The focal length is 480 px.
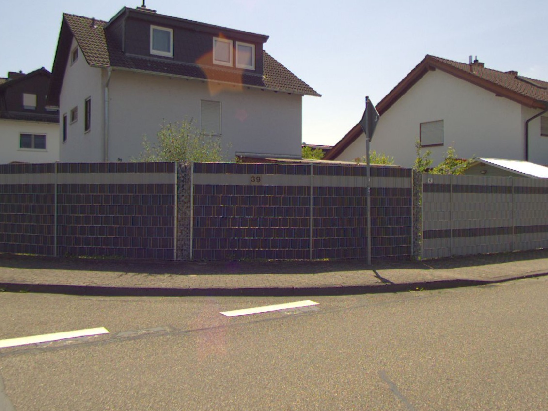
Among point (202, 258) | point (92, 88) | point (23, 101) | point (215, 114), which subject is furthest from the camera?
point (23, 101)

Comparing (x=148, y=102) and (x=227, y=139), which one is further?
(x=227, y=139)

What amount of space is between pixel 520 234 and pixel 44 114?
102 ft

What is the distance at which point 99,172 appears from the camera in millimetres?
9108

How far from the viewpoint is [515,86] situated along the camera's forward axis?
74.4ft

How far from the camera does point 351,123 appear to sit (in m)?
29.6

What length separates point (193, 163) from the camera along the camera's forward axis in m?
8.97

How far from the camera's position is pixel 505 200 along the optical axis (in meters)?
12.8

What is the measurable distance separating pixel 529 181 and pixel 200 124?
11.5m

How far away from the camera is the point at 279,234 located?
949 centimetres

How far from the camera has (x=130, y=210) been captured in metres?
9.06

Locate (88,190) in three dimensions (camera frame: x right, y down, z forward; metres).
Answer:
(-3.66, -0.28, 9.13)

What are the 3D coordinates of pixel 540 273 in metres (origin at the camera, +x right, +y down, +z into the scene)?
(5.19, 1.26, 9.84)

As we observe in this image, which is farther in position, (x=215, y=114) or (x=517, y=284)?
(x=215, y=114)

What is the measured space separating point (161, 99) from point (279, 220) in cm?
1027

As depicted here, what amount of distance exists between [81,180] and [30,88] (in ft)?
93.8

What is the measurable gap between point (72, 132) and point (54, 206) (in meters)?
11.8

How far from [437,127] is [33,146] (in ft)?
88.2

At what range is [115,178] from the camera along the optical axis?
29.8 feet

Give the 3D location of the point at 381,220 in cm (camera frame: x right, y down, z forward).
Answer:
(223, 29, 1029)

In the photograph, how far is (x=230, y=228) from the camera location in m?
9.22

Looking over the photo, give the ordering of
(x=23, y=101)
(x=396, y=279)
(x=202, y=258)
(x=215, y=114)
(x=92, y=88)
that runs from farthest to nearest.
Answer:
(x=23, y=101) > (x=215, y=114) > (x=92, y=88) > (x=202, y=258) > (x=396, y=279)

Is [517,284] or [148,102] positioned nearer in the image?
[517,284]
